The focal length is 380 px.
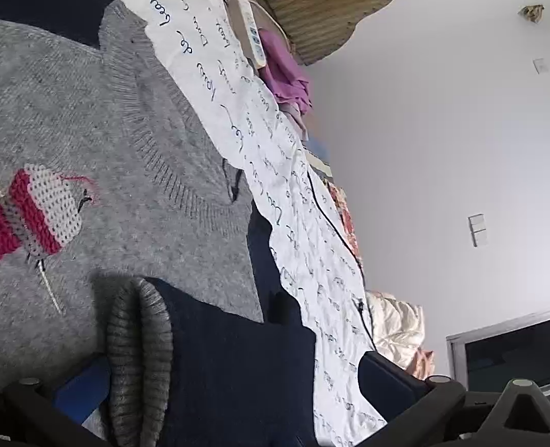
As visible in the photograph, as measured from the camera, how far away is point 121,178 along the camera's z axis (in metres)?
0.17

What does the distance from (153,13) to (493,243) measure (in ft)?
6.72

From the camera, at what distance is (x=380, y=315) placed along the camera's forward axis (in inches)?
32.90

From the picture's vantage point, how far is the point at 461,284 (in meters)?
1.88

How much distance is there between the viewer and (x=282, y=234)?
416 mm

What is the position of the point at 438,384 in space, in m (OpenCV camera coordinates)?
(0.045, 0.042, 0.090)

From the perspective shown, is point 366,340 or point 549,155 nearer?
point 366,340

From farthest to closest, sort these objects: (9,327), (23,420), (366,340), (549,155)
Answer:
1. (549,155)
2. (366,340)
3. (9,327)
4. (23,420)

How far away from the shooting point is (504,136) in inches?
69.64

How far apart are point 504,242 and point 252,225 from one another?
196.6 cm

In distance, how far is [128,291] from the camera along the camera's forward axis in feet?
0.45

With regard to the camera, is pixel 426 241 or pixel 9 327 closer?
pixel 9 327

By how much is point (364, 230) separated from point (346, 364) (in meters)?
1.47

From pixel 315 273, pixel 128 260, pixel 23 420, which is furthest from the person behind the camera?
pixel 315 273

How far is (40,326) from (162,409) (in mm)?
51

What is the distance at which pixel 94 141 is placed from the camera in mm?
153

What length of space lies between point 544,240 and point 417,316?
4.808 feet

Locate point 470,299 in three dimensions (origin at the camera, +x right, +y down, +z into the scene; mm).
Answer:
(1087, 387, 1878)

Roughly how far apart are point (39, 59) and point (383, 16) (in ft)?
6.89

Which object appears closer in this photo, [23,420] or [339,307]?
[23,420]

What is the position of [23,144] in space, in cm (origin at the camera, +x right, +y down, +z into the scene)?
(-8.7, -3.1, 11.2)

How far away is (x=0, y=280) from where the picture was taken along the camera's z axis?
0.305ft

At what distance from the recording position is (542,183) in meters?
1.73
